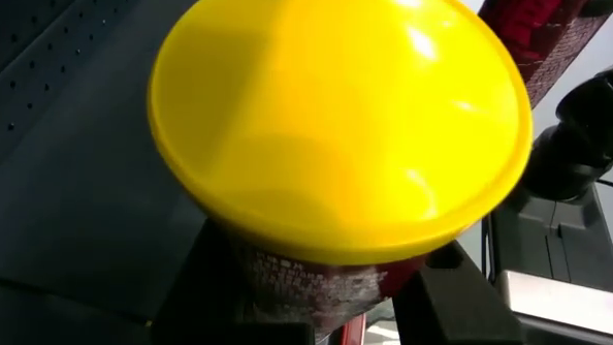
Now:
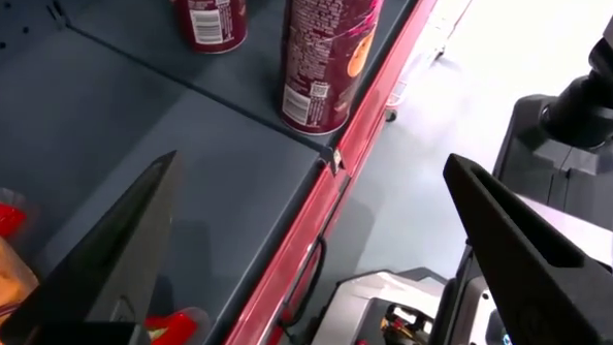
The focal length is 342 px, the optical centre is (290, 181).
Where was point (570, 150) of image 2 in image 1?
[554, 205]
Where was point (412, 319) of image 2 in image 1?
out of view
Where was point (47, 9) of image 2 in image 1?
out of view
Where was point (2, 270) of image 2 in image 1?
out of view
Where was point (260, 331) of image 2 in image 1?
out of view
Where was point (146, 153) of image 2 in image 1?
out of view
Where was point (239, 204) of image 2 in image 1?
out of view
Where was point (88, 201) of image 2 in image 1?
out of view
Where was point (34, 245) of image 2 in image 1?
out of view
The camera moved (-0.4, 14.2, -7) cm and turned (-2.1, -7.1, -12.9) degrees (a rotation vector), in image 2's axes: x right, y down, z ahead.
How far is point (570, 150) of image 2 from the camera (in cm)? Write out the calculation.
Same point in image 1: (554, 205)
Lens distortion: small
Corrected for the turn = (554, 205) rotated by (2.1, 7.1, 12.9) degrees = (615, 264)
Disparity in y = 264 - 150 = 114 px
Pixels from centre = 264 - 181 = 83 px
Depth = (focal length · move down - pixels from centre · move ahead) / disparity = (342 · 14.2 - 83 · (-7)) / 114 = (4856.4 - (-581)) / 114 = 5437.4 / 114 = 47.7 cm
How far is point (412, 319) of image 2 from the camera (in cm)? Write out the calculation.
Same point in image 1: out of view, so can't triangulate
Depth ≈ 100.0 cm
